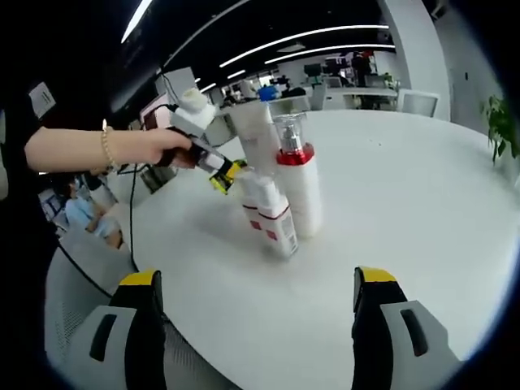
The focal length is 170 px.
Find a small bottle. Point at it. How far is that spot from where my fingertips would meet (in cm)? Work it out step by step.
Where the fingertips would meet: at (271, 266), depth: about 12.8 cm
Small bottle: at (277, 223), depth: about 18.0 cm
Ahead = object depth - fingertip depth = 18.0 - 12.8 = 5.2 cm
Right of the fingertips: about 1.0 cm
Down from the fingertips: about -2.6 cm
Straight-line distance = sqrt(ahead^2 + right^2 + down^2) = sqrt(5.2^2 + 1.0^2 + (-2.6)^2) = 5.9 cm
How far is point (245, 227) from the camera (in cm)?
30.2
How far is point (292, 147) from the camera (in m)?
0.175
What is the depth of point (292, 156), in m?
0.176
